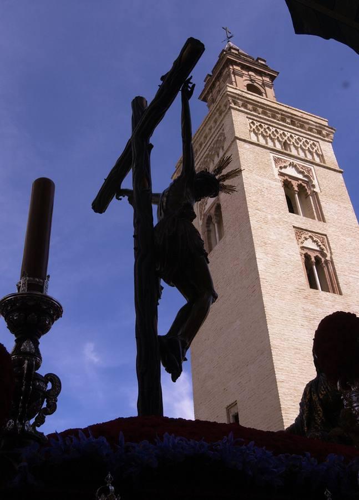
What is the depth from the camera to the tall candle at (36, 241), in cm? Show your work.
Opposite edges: (47, 177), (31, 290)
True size across the line of sight ≈ 37.5 cm
Apparent size = √((47 − 31)² + (290 − 177)²) = 114 px
Focal length ≈ 550 px
Depth = focal length × true size ÷ apparent size = 550 × 37.5 ÷ 114 = 180.9 cm
